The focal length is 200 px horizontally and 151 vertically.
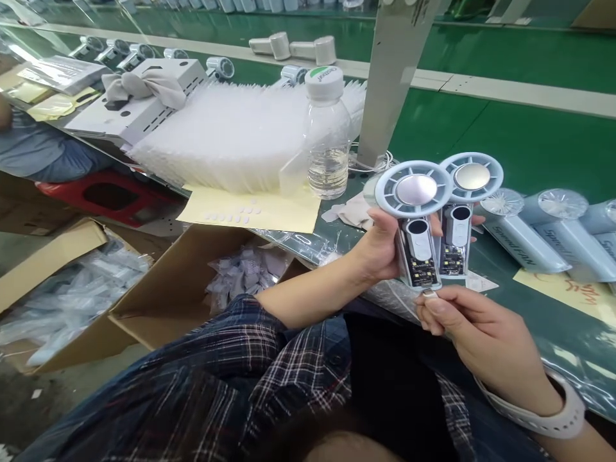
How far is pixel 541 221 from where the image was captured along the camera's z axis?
26.1 centimetres

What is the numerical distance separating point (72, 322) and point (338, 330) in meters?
1.28

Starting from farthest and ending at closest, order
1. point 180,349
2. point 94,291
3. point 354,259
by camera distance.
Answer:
point 94,291, point 354,259, point 180,349

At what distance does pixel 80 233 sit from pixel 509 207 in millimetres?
1482

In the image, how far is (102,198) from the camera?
1.18 metres

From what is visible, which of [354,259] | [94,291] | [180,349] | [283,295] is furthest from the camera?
[94,291]

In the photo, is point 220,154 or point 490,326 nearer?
point 490,326

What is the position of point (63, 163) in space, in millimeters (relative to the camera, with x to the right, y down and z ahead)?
(-1094, -395, 876)

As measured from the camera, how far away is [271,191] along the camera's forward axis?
37.8cm

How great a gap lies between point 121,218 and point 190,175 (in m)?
1.50

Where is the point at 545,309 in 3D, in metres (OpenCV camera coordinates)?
(0.314, 0.136, 0.266)

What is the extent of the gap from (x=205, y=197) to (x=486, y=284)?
20.20 inches

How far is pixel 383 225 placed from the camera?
16.8cm

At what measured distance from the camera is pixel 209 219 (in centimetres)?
38.3

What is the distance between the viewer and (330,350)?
0.18m

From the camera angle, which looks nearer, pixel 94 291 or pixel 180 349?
pixel 180 349

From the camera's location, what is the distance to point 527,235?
260 millimetres

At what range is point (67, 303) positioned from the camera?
82.2 cm

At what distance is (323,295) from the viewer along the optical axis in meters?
0.25

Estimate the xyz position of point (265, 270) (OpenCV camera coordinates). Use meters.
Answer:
(-0.226, 0.271, 1.050)

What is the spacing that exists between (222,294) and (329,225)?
2.983 ft

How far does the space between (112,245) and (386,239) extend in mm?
1237
